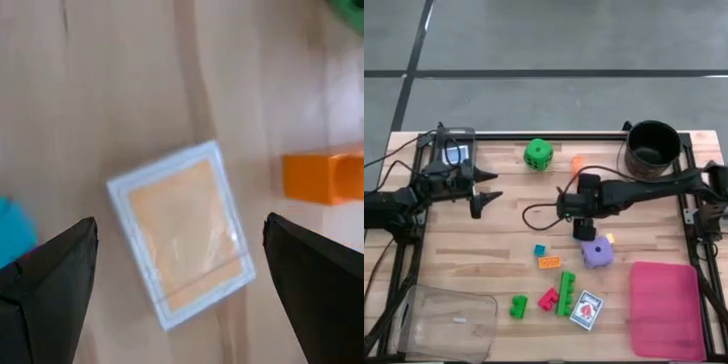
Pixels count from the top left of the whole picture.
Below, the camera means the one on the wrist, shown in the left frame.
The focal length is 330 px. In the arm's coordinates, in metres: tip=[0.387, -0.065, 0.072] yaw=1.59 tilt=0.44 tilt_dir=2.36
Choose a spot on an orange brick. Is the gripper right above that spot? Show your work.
Orange brick: pixel (343, 173)
Going straight down, the gripper lands at: (133, 207)
Error right in the image: about 0.119 m
Error up in the image: about 0.018 m
Image right, in the arm's axes = (cos(yaw), sin(yaw)) = (cos(1.59), sin(1.59)) = (-0.019, 1.000)
Image up, in the arm's axes = (-sin(yaw), cos(yaw)) = (-1.000, -0.019)
Move = error right * image right + error up * image up = 0.119 * (-0.019, 1.000) + 0.018 * (-1.000, -0.019) = (-0.020, 0.119) m
Target = tip + move = (0.387, -0.065) + (-0.020, 0.119) = (0.367, 0.054) m
Distance to move = sqrt((-0.020)^2 + 0.119^2) = 0.121 m
Lined up (within 0.02 m)? 0.121 >= 0.02, so no
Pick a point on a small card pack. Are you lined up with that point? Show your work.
Small card pack: pixel (182, 231)
Going straight down, the gripper lands at: (133, 207)
Error right in the image: about 0.029 m
Error up in the image: about -0.016 m
Image right, in the arm's axes = (cos(yaw), sin(yaw)) = (cos(1.59), sin(1.59)) = (-0.019, 1.000)
Image up, in the arm's axes = (-sin(yaw), cos(yaw)) = (-1.000, -0.019)
Move = error right * image right + error up * image up = 0.029 * (-0.019, 1.000) + (-0.016) * (-1.000, -0.019) = (0.015, 0.029) m
Target = tip + move = (0.387, -0.065) + (0.015, 0.029) = (0.402, -0.036) m
Distance to move = sqrt(0.015^2 + 0.029^2) = 0.033 m
Lined up (within 0.02 m)? 0.033 >= 0.02, so no
